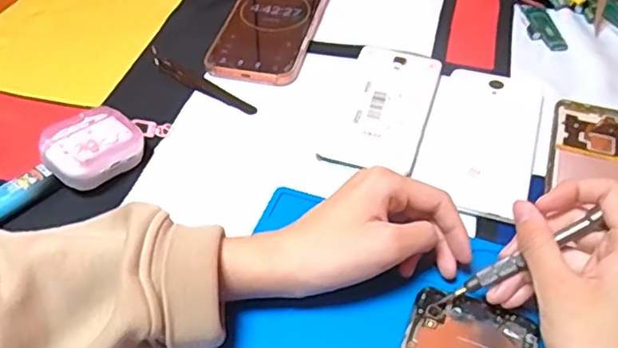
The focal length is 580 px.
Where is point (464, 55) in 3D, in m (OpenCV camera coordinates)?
(0.140, -0.107, 0.528)

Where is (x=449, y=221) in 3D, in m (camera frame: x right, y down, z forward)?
(0.084, 0.028, 0.349)

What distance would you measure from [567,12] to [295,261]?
41.6cm

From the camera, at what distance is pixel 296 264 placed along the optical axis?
318mm

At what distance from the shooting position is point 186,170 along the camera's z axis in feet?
1.427

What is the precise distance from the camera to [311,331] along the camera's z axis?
1.131ft

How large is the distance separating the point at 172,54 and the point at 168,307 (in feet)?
0.961

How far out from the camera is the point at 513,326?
334mm

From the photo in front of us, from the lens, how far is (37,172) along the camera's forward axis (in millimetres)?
413

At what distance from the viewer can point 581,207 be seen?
0.316m

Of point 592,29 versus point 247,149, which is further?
point 592,29

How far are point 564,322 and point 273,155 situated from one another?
0.237 meters

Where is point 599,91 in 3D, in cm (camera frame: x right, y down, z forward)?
(24.2, -6.9, 48.7)

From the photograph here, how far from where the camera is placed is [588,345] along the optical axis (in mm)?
269

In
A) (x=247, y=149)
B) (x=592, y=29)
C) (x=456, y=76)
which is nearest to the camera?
(x=247, y=149)

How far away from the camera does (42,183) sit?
16.18 inches

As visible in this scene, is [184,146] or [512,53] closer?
[184,146]

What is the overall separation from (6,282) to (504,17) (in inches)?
19.07

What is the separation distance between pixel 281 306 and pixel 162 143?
17.5 cm

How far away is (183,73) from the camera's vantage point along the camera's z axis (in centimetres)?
50.7

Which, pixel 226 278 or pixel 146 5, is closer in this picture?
pixel 226 278

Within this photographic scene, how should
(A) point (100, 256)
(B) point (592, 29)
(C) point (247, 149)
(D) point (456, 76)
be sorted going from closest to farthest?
(A) point (100, 256), (C) point (247, 149), (D) point (456, 76), (B) point (592, 29)

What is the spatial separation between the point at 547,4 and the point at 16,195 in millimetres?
505
